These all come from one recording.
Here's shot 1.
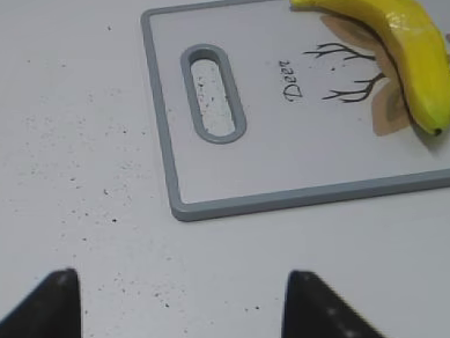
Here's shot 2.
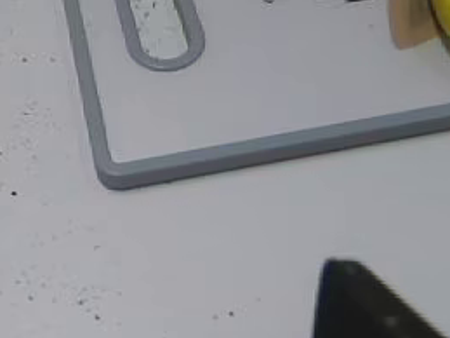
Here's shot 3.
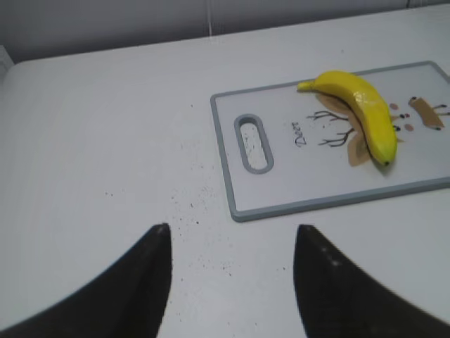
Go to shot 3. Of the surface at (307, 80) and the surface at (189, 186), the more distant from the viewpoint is the surface at (307, 80).
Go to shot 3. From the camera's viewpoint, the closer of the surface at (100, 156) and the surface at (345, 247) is the surface at (345, 247).
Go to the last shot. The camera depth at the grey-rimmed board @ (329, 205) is 0.402 metres.
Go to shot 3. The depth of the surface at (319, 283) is 0.093 metres.
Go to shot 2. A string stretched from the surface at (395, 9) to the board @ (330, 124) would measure 0.082 metres.
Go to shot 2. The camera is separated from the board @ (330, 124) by 0.410 metres.
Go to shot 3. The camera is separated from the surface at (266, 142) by 0.467 metres.
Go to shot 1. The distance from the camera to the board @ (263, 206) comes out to 0.396 metres.
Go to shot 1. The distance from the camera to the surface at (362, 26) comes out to 0.502 metres.
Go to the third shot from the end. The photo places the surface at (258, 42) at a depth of 0.494 metres.
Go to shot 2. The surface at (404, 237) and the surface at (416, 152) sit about 0.046 metres from each other.
